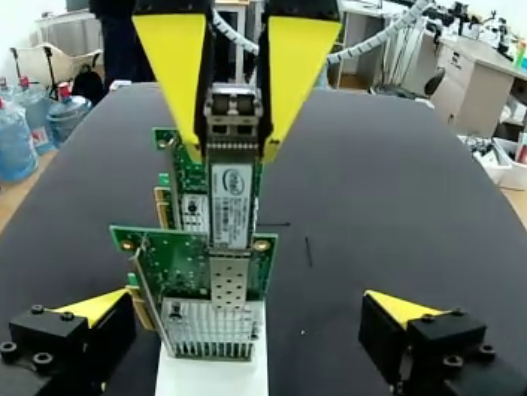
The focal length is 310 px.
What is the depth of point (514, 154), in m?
1.603
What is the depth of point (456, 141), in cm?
48.6
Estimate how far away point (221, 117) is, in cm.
8.9
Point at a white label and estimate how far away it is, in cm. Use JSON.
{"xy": [229, 177], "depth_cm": 9.9}
